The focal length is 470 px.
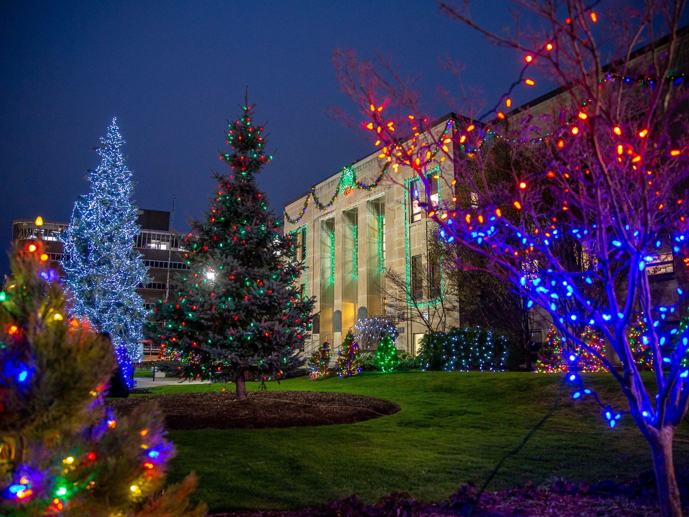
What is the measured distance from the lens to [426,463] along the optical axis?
595cm

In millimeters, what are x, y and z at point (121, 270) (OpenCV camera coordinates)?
(-12092, 655, 25490)

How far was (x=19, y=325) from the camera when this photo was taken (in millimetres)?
2070

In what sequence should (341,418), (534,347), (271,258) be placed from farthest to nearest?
(534,347) → (271,258) → (341,418)

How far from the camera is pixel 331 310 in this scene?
33978mm

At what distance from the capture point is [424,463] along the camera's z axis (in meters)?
5.94

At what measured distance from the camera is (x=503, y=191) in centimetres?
506

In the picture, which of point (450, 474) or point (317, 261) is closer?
point (450, 474)

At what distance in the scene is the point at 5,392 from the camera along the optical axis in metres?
1.95

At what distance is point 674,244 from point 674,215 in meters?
1.52

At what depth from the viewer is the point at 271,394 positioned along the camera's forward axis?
12681 millimetres

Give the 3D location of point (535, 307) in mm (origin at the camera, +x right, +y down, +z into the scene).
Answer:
(7876, 2024, 19218)

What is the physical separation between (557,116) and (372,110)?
3.81m

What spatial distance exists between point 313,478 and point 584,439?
480 cm

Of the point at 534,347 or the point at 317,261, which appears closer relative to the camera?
the point at 534,347

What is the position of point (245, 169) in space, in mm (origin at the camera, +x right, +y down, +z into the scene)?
(-2561, -2284, 12099)

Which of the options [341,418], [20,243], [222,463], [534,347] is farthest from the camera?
[534,347]

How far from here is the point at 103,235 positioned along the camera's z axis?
25.4 m

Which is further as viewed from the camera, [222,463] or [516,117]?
[516,117]

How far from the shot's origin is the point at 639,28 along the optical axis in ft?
10.5

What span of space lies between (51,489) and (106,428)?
311 millimetres

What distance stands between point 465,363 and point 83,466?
58.6 ft

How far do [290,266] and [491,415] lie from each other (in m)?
5.92
